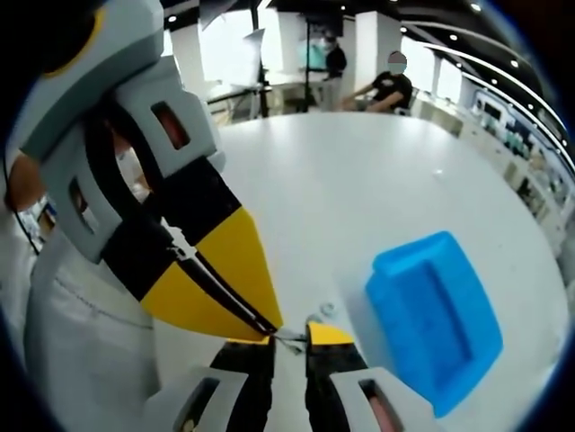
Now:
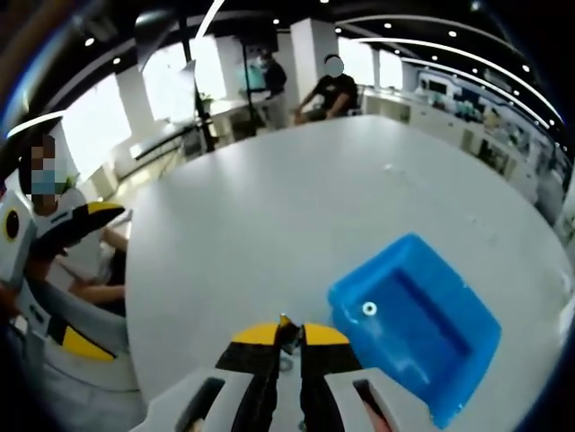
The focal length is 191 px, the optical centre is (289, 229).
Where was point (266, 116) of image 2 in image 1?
[320, 97]
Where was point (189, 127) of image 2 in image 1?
[249, 89]
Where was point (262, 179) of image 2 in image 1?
[316, 152]
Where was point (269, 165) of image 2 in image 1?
[324, 141]
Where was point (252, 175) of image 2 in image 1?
[307, 147]
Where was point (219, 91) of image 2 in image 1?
[277, 64]
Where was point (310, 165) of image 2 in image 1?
[363, 150]
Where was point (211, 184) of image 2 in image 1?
[264, 146]
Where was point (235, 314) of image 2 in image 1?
[273, 266]
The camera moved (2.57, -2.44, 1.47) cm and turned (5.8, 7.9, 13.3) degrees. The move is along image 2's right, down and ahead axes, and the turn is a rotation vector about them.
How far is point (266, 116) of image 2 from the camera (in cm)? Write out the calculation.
Match in image 1: (320, 97)
Lens distortion: too large to triangulate
Estimated depth ≈ 183.1 cm
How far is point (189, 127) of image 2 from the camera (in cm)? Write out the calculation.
Match in image 1: (249, 89)
Lens distortion: too large to triangulate
Estimated depth ≈ 49.3 cm
